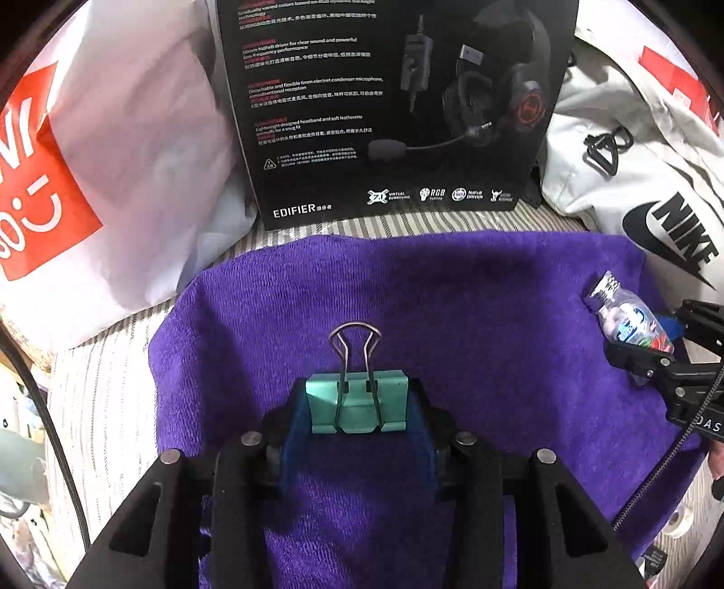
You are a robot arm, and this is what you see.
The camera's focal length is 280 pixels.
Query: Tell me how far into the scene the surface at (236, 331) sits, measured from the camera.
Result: That's 12.5 centimeters.
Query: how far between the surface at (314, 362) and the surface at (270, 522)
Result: Best guess: 7.9 centimeters.
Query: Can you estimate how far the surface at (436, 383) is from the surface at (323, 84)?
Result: approx 16.1 centimeters
